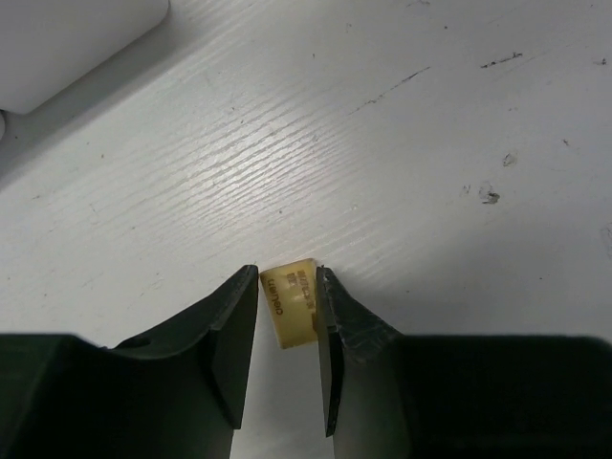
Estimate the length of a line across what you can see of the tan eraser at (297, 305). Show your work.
Physical size ≈ 3.3 cm
Opposite edges: (286, 265), (307, 342)
Size in the image = √((307 − 286)² + (342 − 265)²) = 80 px
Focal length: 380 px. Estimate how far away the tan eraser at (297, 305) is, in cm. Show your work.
Distance = focal length × physical size / size in the image = 380 × 3.3 / 80 = 15.7 cm
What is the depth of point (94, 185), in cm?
17.1
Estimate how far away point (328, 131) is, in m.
0.158
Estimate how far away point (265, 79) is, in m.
0.160
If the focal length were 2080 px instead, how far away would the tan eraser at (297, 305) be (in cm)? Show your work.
Distance = focal length × physical size / size in the image = 2080 × 3.3 / 80 = 85.8 cm
